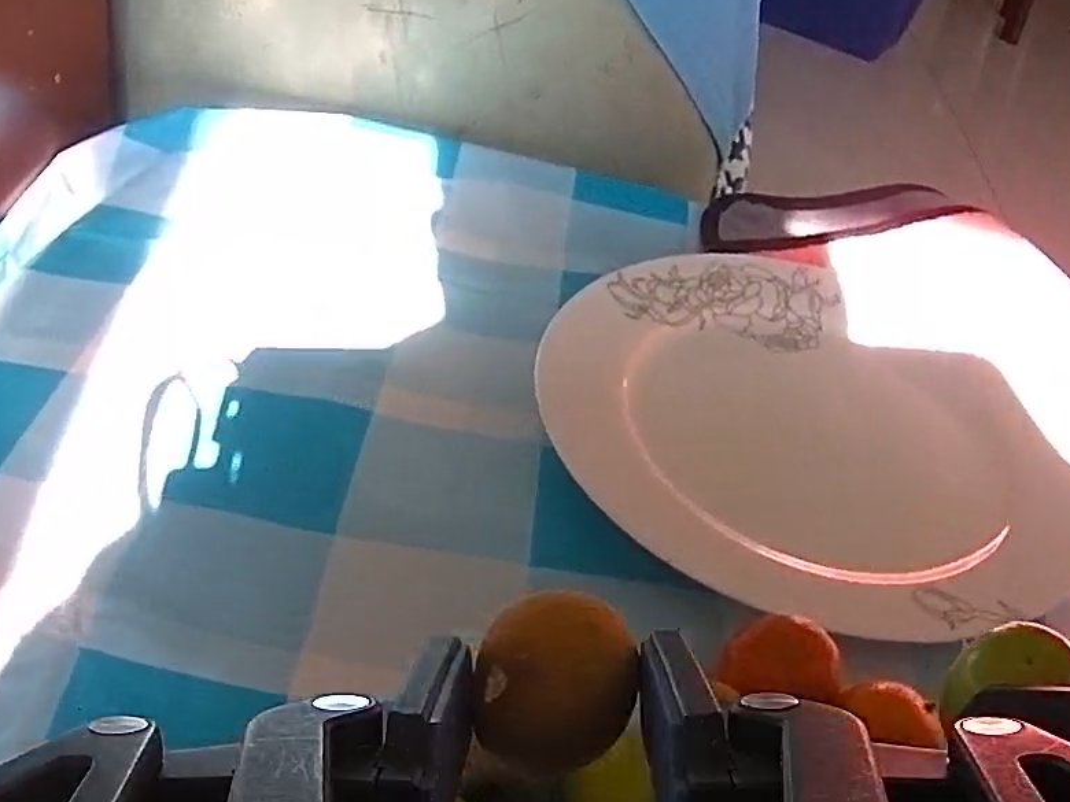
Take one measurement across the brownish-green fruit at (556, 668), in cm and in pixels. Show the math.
True size ≈ 2.7 cm
Edges: (556, 591), (556, 776)
Size in pixels = 776 - 591 = 185 px
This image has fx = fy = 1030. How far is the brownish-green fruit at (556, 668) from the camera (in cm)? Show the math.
Distance from the camera = focal length · true size / size in pixels = 1030 · 2.7 / 185 = 15.0 cm
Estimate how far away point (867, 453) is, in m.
0.348
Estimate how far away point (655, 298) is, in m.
0.391
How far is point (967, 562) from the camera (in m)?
0.305
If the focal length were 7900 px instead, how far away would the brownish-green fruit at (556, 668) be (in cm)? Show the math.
Distance from the camera = focal length · true size / size in pixels = 7900 · 2.7 / 185 = 115.3 cm
